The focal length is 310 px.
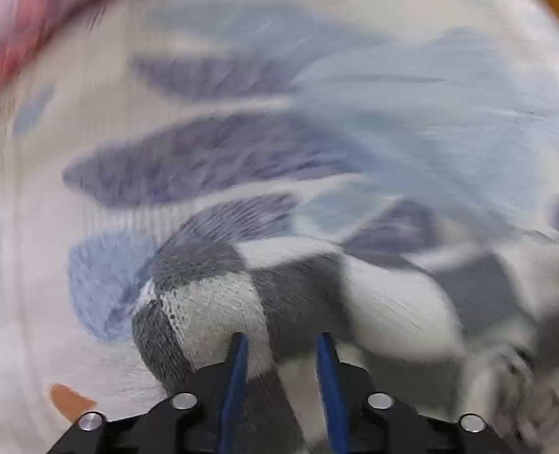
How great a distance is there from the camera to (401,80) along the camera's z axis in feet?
0.94

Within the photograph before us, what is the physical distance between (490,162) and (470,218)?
73 mm

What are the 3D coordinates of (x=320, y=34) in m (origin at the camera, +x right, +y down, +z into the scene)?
(0.045, -0.214, 0.296)

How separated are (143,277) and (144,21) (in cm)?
31.3

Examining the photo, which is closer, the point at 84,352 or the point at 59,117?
the point at 84,352

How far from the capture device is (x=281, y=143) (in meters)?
0.27

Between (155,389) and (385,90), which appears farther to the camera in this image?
(385,90)

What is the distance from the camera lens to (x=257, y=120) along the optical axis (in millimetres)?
277

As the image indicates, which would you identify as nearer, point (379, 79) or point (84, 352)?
point (84, 352)

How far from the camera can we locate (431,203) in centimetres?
26.3

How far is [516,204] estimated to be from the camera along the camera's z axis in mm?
261

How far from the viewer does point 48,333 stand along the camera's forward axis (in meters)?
0.24

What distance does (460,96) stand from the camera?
28.3cm

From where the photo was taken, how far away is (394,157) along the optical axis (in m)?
0.27

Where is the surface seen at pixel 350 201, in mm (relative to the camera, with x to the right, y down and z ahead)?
(60, -22, 262)

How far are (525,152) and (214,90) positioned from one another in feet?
1.14

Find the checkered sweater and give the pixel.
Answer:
(230, 303)

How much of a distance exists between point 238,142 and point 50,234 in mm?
212
